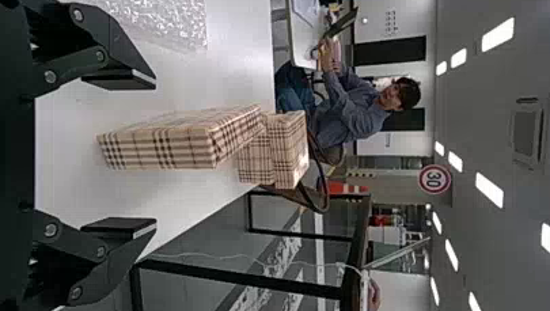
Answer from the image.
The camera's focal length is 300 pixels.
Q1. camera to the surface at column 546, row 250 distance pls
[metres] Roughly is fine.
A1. about 3.1 m

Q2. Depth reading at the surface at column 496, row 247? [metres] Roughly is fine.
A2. about 4.5 m

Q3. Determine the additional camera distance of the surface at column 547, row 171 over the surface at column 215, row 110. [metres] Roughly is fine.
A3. about 2.8 m

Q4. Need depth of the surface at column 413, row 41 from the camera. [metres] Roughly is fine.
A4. about 9.2 m

